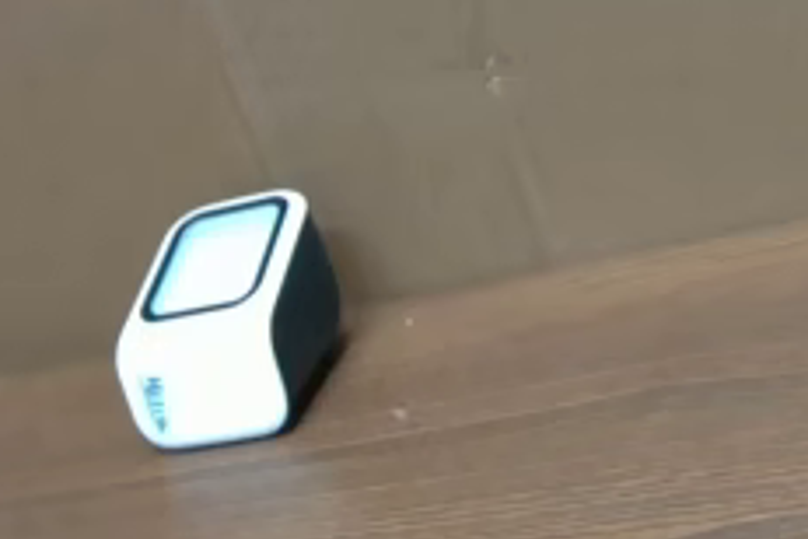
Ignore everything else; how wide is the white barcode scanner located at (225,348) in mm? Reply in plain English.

Looks like 118mm.

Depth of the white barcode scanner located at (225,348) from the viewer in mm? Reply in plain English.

Somewhere near 555mm.

